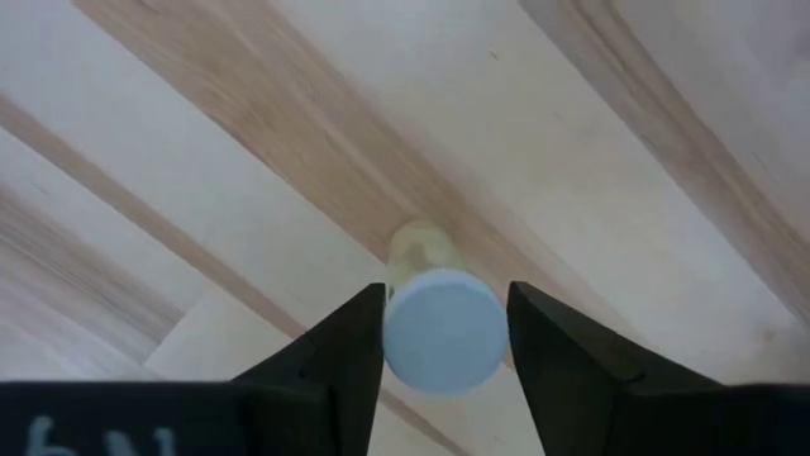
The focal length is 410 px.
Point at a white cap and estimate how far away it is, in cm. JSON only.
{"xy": [446, 333], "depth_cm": 8.6}
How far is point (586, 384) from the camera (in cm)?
6.7
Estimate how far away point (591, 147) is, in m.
0.145
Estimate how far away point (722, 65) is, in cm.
14.0
